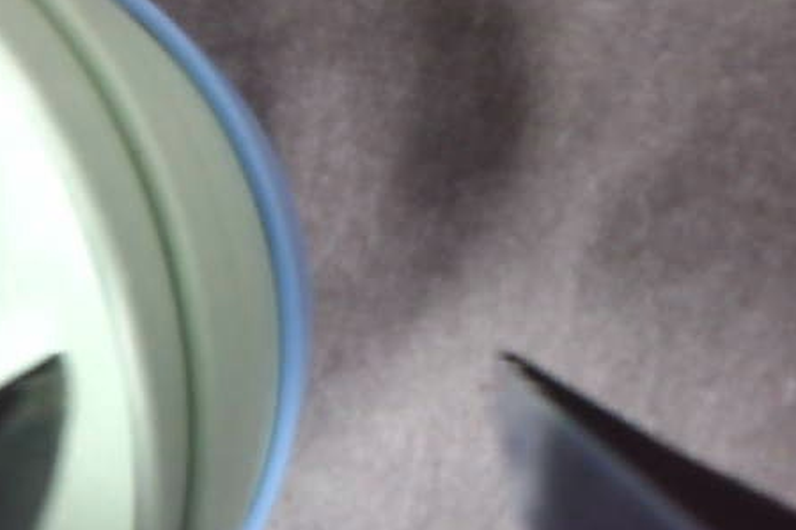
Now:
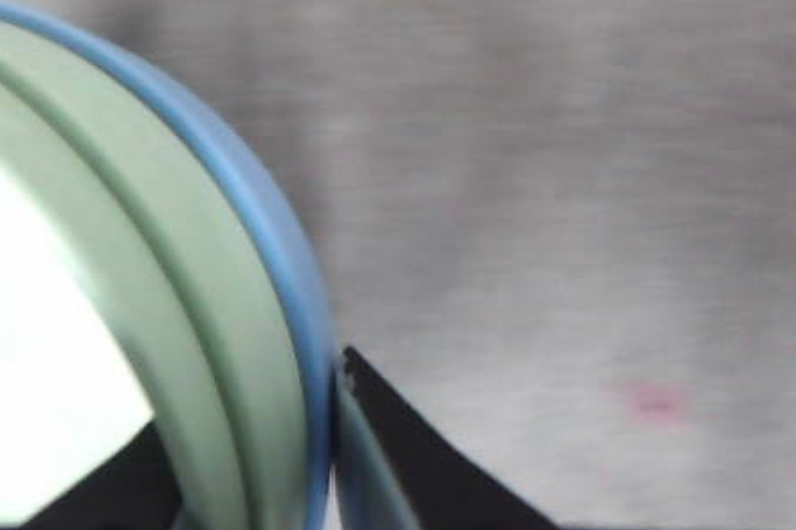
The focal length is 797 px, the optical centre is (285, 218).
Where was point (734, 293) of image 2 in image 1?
out of view
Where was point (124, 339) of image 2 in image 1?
moved
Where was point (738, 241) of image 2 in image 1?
out of view
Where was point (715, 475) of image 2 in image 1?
out of view
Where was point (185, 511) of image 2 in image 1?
on the gripper
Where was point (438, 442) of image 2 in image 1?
on the gripper
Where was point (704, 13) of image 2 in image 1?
out of view
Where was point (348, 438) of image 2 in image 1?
on the gripper
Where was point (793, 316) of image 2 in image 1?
out of view
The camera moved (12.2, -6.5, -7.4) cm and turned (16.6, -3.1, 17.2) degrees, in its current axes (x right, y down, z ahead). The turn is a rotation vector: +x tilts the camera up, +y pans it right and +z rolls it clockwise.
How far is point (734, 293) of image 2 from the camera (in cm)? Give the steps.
In image 1: out of view, so can't triangulate
Depth ≈ 17.3 cm
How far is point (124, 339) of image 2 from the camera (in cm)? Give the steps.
In image 1: it moved, so can't triangulate
Depth ≈ 8.0 cm
